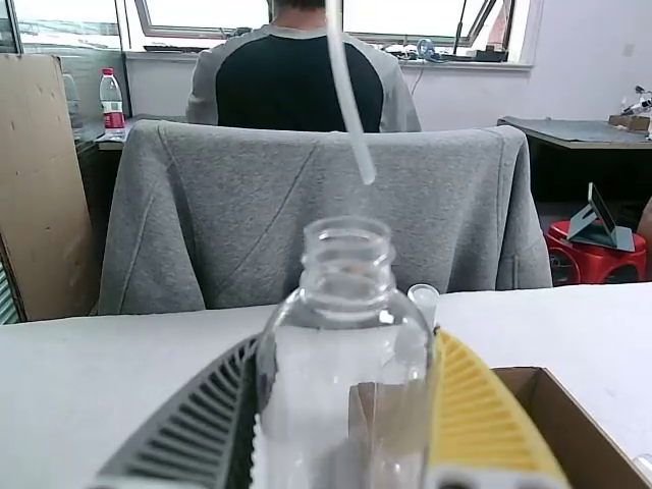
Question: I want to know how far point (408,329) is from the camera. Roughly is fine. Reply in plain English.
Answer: Relative to the camera, point (408,329) sits at a depth of 0.11 metres.

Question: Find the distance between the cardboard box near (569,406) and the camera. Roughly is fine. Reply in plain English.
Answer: The distance from the camera to the cardboard box near (569,406) is 0.31 metres.

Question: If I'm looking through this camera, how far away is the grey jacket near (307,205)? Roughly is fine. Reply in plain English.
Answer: The grey jacket near (307,205) has a depth from the camera of 0.51 metres.

